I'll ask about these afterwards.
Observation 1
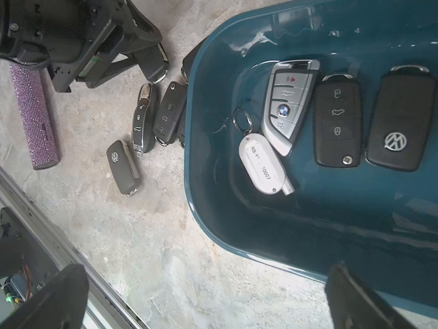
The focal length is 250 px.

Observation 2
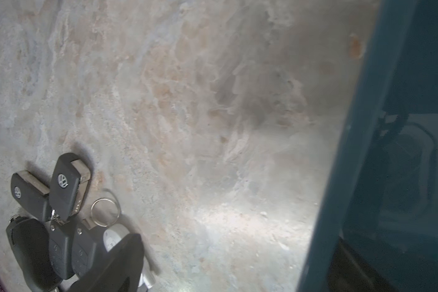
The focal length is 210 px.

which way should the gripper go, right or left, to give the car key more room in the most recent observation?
right
